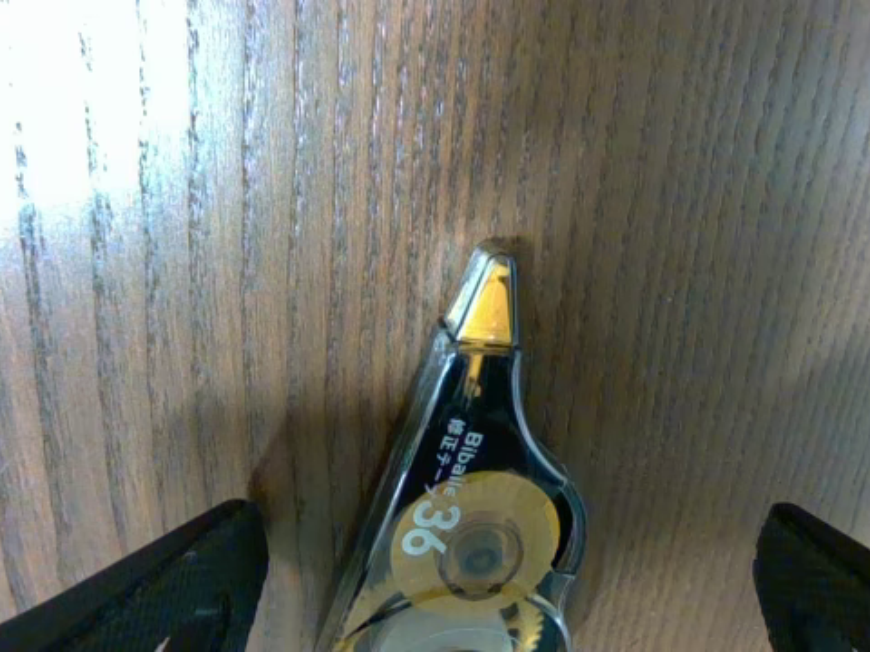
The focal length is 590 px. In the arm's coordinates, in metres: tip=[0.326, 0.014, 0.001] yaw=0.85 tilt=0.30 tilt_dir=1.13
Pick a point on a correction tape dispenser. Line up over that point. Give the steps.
Correction tape dispenser: at (466, 527)
Spot straight below the gripper: (495, 522)
Error right in the picture ≈ -0.005 m
Error up in the picture ≈ 0.000 m
Picture right, in the arm's axes = (cos(yaw), sin(yaw)) = (cos(0.85), sin(0.85)) = (0.660, 0.751)
Picture up, in the arm's axes = (-sin(yaw), cos(yaw)) = (-0.751, 0.660)
Move = error right × picture right + error up × picture up = -0.005 × (0.660, 0.751) + 0.000 × (-0.751, 0.660) = (-0.003, -0.004) m
Target = tip + move = (0.326, 0.014) + (-0.003, -0.004) = (0.323, 0.010) m
Length of the move = √((-0.003)² + (-0.004)²) = 0.005 m
Already lined up (within 0.02 m)? 0.005 < 0.02, so yes
